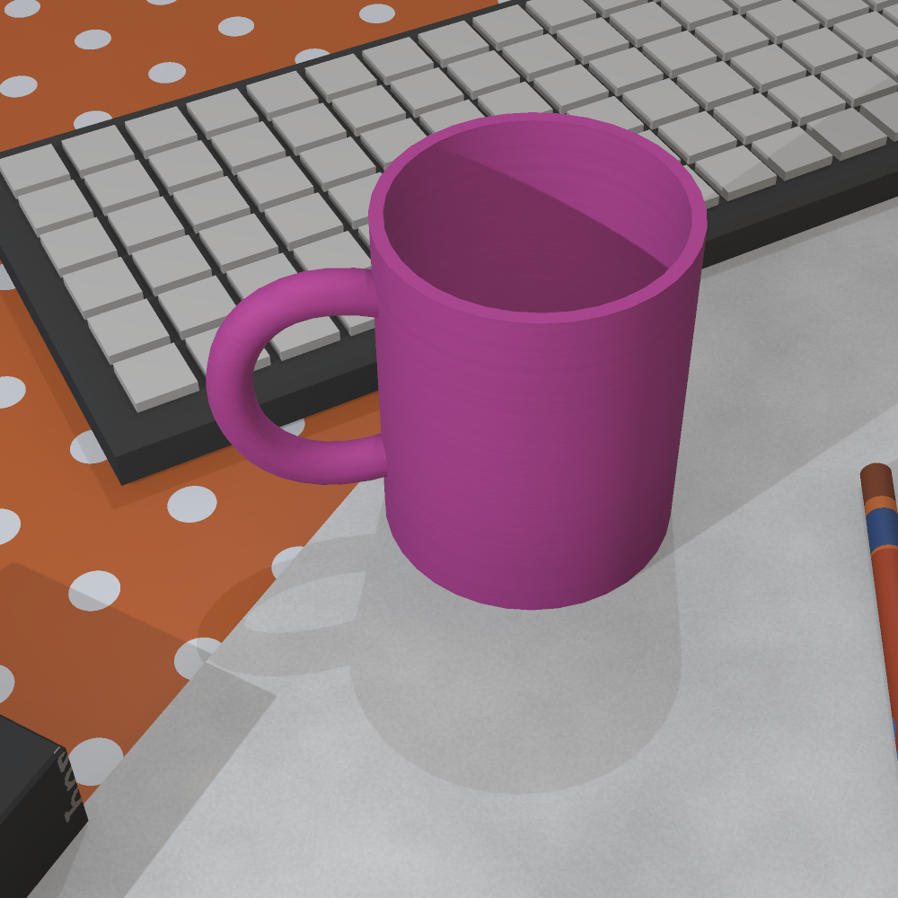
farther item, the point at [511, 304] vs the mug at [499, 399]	The point at [511, 304]
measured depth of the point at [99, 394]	405 mm
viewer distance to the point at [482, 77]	492 mm
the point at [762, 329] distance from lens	436 mm
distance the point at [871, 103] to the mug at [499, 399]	211 mm
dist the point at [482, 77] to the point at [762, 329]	121 mm
